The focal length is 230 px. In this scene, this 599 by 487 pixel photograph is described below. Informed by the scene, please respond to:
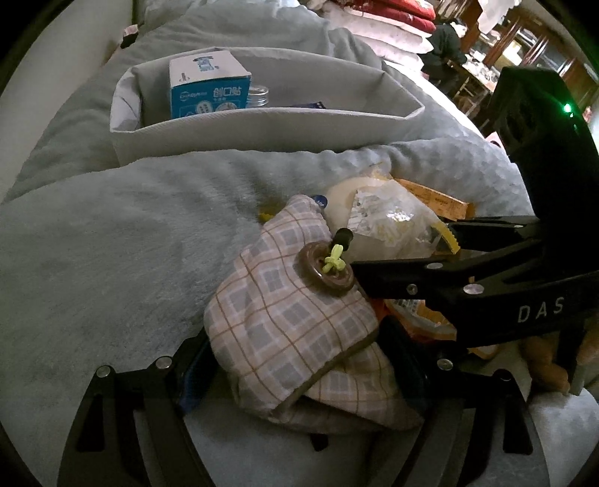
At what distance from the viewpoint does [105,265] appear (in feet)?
0.22

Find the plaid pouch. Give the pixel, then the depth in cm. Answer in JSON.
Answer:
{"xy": [288, 330], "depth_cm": 7.5}

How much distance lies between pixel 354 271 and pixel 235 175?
8.0 centimetres

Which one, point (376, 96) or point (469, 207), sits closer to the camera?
point (469, 207)

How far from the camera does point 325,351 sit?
2.95 inches

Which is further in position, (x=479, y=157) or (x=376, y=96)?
(x=376, y=96)

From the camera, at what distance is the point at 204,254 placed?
96 mm

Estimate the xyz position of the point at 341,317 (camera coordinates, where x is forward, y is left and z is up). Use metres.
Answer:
(0.084, -0.015, -0.024)

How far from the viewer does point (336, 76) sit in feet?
0.79

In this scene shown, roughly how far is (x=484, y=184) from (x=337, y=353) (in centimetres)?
22.4

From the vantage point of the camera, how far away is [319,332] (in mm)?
78

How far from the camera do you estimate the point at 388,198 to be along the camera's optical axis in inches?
4.96

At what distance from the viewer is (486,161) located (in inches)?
6.94

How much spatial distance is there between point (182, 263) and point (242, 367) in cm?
5.2

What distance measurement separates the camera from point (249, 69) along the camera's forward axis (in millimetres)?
193

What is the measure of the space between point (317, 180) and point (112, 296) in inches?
5.09

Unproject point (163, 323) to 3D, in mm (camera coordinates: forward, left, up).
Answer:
(76, 55, -27)
